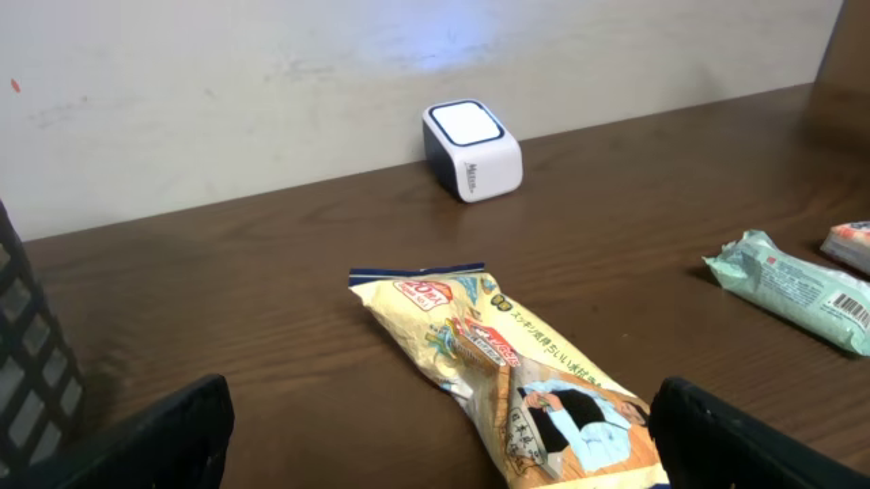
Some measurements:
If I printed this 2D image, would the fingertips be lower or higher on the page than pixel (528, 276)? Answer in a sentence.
In the 2D image, the fingertips appear lower than pixel (528, 276).

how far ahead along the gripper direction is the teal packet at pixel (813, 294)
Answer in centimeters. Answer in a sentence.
In the gripper's forward direction, the gap from the tips to the teal packet at pixel (813, 294) measures 19 cm.

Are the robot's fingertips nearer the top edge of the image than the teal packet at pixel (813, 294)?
No.

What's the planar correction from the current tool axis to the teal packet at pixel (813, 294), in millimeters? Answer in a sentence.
Move the gripper 260 mm to the right and 91 mm down.

